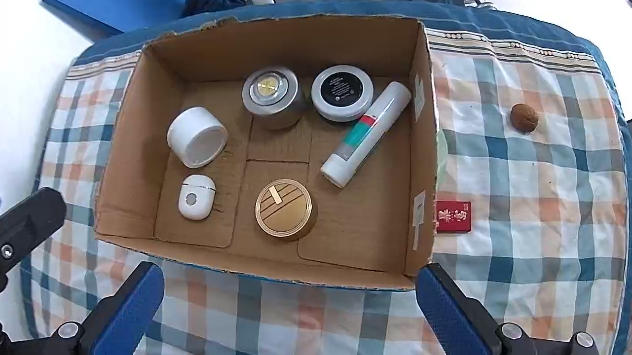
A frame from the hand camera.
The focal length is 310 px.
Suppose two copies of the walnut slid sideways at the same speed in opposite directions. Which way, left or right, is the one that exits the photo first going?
Right
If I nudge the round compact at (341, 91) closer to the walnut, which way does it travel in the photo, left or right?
Right
